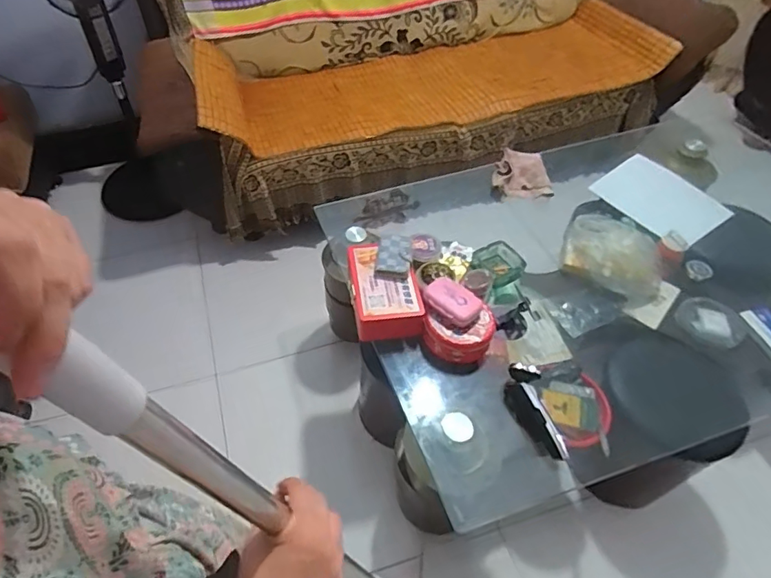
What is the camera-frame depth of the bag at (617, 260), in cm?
127.3
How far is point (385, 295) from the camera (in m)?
0.997
